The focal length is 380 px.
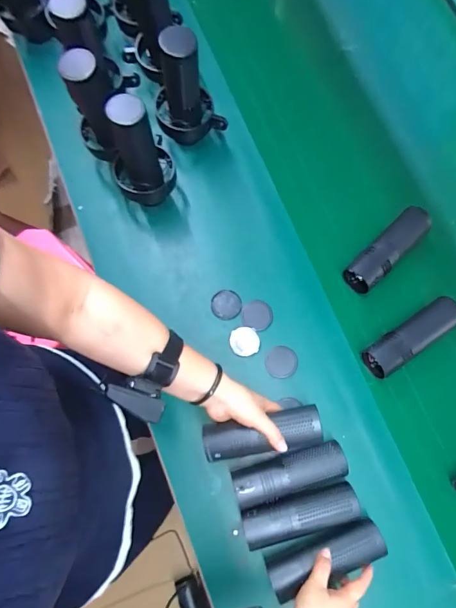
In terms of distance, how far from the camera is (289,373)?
1.909 ft

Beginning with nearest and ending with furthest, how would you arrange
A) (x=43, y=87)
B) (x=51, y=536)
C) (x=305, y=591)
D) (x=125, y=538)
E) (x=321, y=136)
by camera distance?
1. (x=51, y=536)
2. (x=305, y=591)
3. (x=125, y=538)
4. (x=43, y=87)
5. (x=321, y=136)

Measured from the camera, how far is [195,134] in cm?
69.8

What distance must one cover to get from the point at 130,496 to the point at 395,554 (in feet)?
1.29

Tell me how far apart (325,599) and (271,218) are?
57.5 centimetres

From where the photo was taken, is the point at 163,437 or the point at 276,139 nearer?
the point at 163,437

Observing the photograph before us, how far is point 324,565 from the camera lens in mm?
428

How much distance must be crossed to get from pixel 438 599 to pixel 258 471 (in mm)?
324

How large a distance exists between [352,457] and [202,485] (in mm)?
238

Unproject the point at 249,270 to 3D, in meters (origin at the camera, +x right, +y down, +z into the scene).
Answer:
(0.040, -0.051, 0.654)

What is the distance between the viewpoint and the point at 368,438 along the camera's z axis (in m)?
0.56

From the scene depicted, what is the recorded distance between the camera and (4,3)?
776 mm

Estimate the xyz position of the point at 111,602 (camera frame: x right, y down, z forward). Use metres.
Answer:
(-0.294, 0.761, 0.867)

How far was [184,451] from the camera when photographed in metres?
0.56

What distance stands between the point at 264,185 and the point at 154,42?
293 millimetres

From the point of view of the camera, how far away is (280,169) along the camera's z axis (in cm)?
107.3

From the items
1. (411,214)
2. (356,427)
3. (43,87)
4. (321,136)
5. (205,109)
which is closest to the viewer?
(356,427)

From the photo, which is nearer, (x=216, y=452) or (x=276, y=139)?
(x=216, y=452)

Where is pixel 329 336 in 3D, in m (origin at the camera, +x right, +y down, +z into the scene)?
(0.165, 0.056, 0.587)

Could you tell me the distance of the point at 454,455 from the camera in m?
0.56

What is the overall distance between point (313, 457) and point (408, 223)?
41.0 cm

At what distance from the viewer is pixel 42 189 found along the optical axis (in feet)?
4.50

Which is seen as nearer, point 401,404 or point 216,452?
point 216,452
